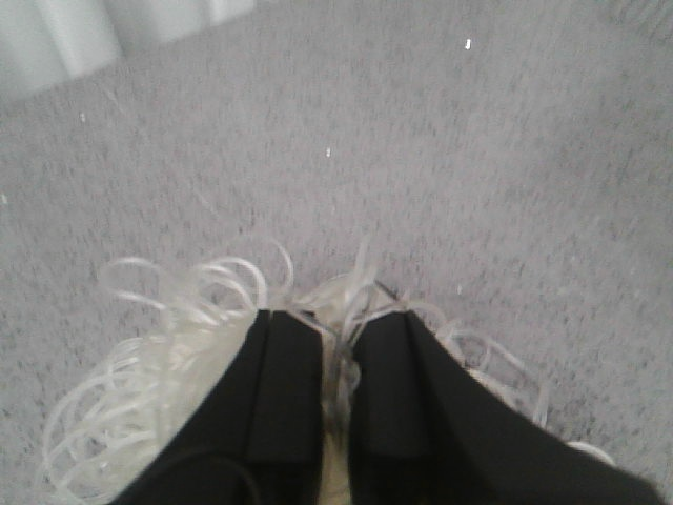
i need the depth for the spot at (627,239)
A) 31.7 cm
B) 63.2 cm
A) 31.7 cm
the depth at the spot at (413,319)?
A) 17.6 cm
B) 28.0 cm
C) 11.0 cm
C) 11.0 cm
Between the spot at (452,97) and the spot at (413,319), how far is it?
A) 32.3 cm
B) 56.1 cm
A) 32.3 cm
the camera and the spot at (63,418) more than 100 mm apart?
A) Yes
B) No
A) Yes
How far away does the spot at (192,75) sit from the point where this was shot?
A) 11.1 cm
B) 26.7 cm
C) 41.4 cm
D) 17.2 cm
C) 41.4 cm
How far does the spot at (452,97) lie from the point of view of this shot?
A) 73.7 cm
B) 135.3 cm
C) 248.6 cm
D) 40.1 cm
D) 40.1 cm
